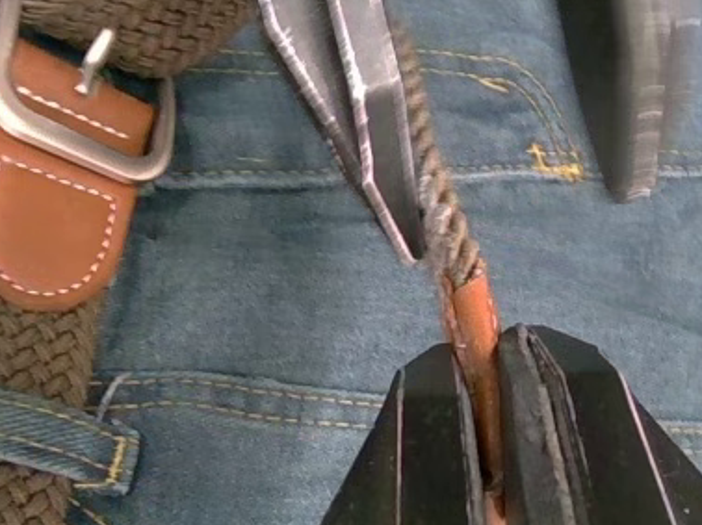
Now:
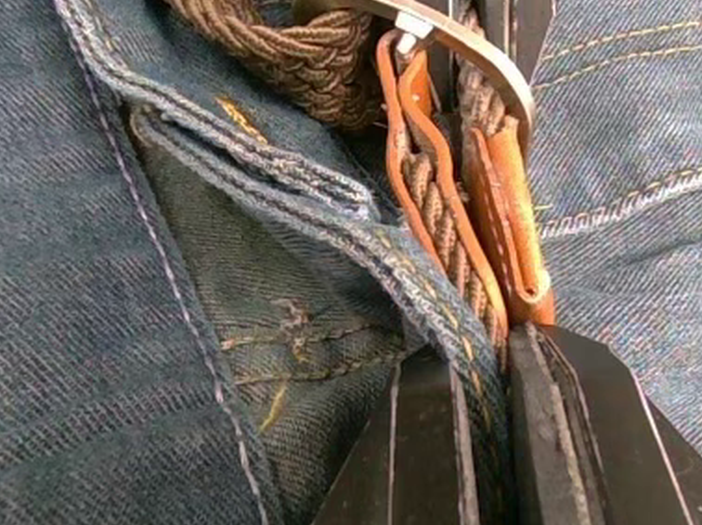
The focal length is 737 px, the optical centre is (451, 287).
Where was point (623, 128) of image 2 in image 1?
hidden
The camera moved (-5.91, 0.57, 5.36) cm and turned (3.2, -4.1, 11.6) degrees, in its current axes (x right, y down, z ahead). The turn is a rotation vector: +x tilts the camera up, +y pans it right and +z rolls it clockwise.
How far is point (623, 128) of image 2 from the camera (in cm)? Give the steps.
In image 1: hidden, so can't triangulate
Depth by eye ≈ 16.3 cm
